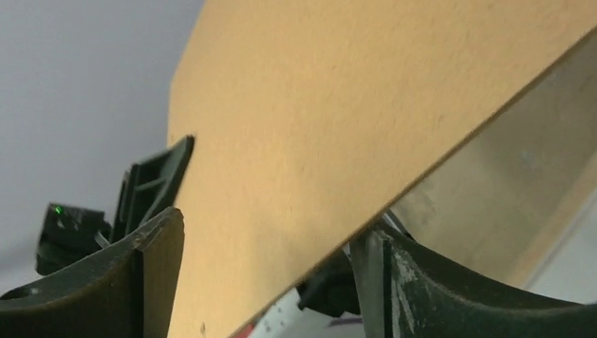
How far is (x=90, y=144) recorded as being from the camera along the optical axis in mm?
640

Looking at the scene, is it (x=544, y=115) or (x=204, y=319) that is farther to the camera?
(x=544, y=115)

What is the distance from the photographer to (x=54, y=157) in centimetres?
63.2

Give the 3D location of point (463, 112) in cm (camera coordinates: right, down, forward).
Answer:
(3.8, -1.3, 9.7)

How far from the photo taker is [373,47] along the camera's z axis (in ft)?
0.447

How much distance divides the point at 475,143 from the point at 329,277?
0.218 meters

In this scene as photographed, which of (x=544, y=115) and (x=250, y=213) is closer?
(x=250, y=213)

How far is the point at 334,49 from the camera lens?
0.518ft

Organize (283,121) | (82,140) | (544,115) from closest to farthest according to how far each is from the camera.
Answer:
(283,121)
(544,115)
(82,140)

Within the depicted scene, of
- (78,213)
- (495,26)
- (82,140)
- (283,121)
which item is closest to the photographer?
(495,26)

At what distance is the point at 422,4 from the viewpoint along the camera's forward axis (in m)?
0.121

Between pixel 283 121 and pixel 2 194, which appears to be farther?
pixel 2 194

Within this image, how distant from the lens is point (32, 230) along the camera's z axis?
68.7 centimetres

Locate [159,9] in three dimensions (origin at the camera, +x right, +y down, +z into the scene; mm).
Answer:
(-197, -225, 570)

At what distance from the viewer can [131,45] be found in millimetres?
583

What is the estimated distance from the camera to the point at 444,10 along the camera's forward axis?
11.2cm

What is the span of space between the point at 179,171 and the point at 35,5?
1.332ft

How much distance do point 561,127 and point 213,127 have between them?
0.271 metres

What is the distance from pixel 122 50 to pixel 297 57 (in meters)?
0.488

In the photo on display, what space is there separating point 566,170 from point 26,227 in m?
0.773

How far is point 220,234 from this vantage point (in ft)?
0.695

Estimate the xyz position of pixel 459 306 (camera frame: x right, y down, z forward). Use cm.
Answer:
(2.6, 2.2, 6.7)

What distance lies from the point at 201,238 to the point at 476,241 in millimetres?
313
